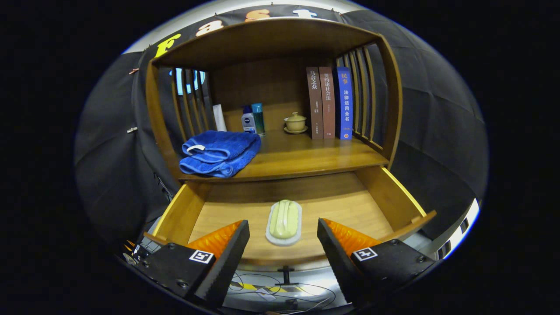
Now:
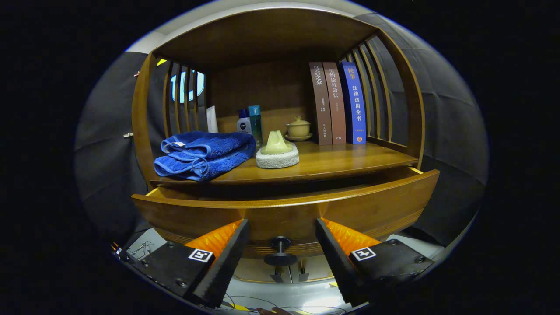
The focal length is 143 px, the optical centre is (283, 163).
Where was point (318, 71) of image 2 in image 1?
[314, 76]
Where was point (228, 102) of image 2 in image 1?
[230, 97]
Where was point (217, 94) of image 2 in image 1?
[220, 91]
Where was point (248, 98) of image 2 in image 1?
[249, 94]
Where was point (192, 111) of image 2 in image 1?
[201, 109]
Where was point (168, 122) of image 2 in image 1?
[183, 126]
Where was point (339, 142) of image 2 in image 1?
[329, 137]
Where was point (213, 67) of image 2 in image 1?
[214, 67]
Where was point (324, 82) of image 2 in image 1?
[319, 87]
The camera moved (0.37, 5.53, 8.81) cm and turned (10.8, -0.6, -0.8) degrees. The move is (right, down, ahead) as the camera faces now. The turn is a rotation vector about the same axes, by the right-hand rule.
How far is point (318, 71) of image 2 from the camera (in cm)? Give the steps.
Match in image 1: (314, 76)
Lens distortion: too large to triangulate
Depth by eye ≈ 28.7 cm
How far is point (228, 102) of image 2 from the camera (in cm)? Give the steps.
Match in image 1: (230, 97)
Lens distortion: too large to triangulate
Depth by eye ≈ 47.2 cm
